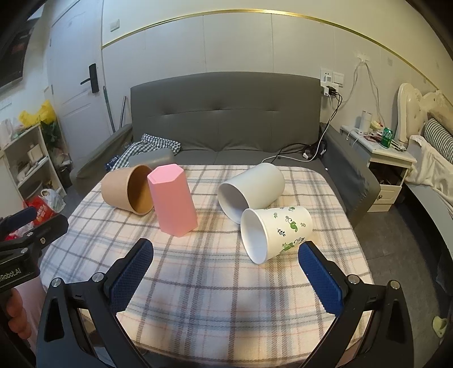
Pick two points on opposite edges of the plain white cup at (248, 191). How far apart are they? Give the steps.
Actual size ≈ 11.6 cm
Edges: (222, 208), (280, 172)
Size in the image = √((280 − 222)² + (208 − 172)²) = 68 px
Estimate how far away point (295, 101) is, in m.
0.80
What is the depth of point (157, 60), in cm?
81.7
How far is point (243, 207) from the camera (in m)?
0.30
